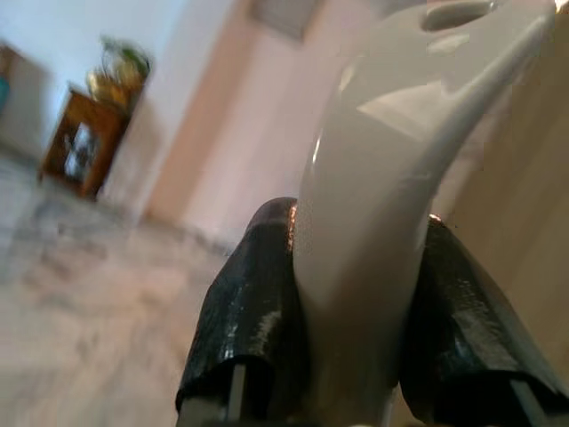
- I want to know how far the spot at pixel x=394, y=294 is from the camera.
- 56 millimetres.
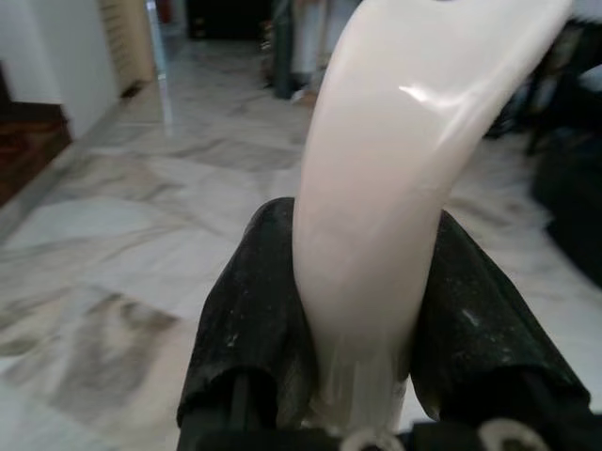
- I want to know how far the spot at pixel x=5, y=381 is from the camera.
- 856 millimetres.
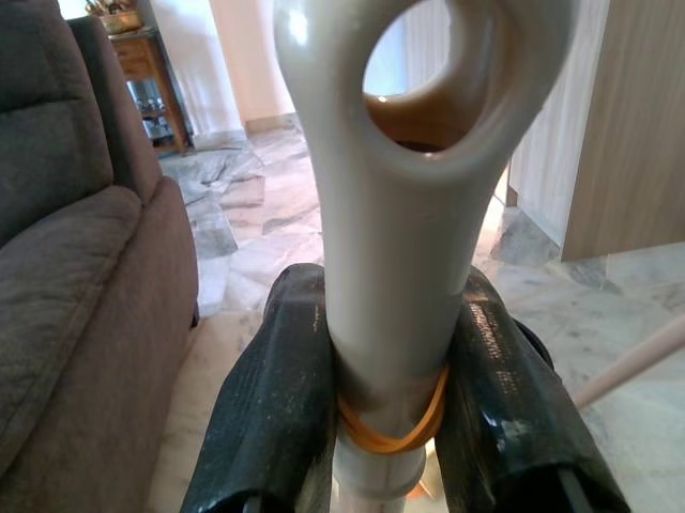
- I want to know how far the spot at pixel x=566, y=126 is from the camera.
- 1263 millimetres.
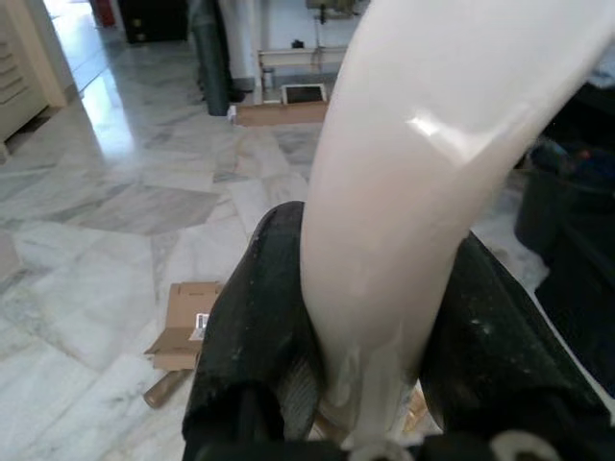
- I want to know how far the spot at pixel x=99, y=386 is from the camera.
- 881 millimetres.
